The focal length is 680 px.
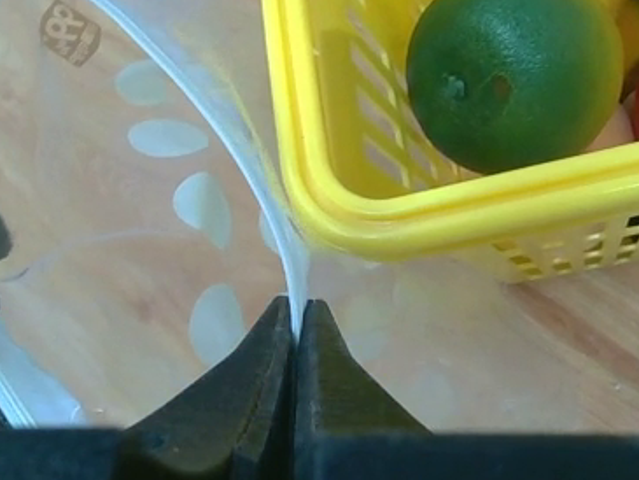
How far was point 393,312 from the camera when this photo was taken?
390 millimetres

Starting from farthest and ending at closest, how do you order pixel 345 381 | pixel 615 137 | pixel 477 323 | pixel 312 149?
pixel 477 323 > pixel 615 137 > pixel 312 149 > pixel 345 381

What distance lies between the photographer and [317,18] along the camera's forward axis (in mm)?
178

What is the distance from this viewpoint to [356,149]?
18.2cm

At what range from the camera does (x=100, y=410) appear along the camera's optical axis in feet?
1.408

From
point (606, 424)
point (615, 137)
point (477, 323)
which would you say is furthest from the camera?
point (477, 323)

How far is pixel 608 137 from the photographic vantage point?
27.2cm

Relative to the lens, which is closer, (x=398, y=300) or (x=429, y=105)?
(x=429, y=105)

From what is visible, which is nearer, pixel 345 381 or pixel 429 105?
pixel 345 381

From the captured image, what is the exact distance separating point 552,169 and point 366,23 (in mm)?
108

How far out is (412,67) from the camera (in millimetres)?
247

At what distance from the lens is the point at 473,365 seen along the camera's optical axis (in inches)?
14.53

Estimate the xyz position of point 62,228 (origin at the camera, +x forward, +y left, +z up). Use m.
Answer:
(0.469, 0.176, 0.008)

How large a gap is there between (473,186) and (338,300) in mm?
261

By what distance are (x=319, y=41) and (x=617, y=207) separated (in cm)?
8.4

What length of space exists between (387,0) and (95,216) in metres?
0.282

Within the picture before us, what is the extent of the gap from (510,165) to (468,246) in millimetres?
92

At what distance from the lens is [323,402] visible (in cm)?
9.0

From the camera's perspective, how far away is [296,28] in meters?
0.169

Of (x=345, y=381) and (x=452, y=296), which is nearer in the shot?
(x=345, y=381)

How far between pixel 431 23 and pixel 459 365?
20.1 centimetres

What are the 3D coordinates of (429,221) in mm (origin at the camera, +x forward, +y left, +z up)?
(146, -24, 4)

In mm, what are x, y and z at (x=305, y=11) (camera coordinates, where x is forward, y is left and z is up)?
(171, 3, 58)
